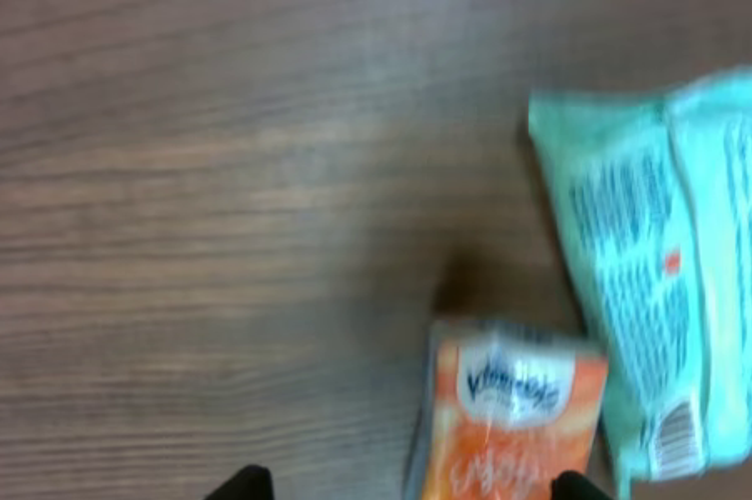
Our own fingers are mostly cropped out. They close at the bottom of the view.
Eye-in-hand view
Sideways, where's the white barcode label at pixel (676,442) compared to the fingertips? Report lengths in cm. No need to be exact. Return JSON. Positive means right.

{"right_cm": 8}

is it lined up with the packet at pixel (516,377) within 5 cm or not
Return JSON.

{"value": true}

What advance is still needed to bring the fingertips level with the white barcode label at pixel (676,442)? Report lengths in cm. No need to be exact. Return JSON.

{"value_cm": 6}

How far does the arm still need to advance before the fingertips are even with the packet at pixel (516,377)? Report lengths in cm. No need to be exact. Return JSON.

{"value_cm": 5}

